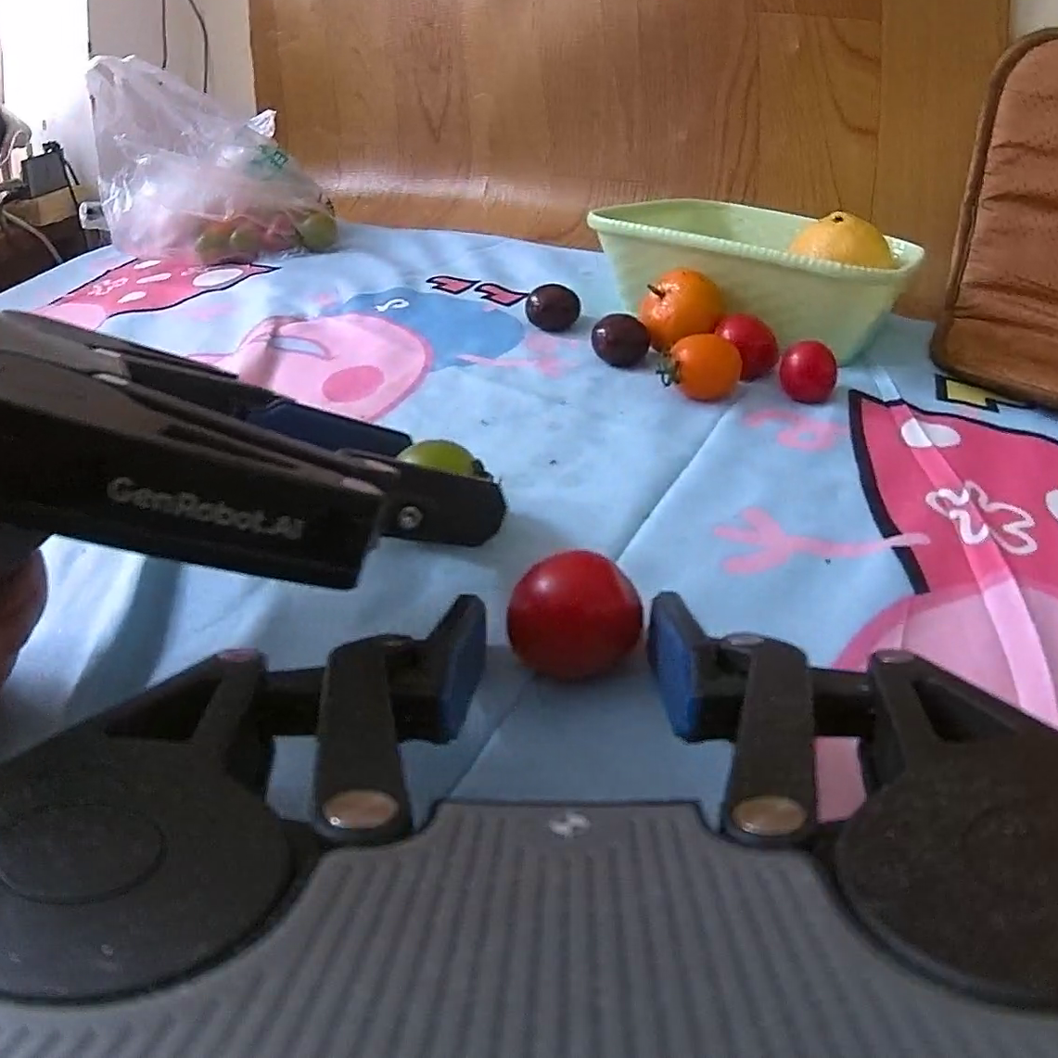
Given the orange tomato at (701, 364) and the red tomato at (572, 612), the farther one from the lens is the orange tomato.
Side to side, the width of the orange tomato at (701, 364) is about 3.1 centimetres.
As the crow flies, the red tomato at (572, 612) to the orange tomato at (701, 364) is 16.4 centimetres.
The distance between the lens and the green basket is 29.9 centimetres.
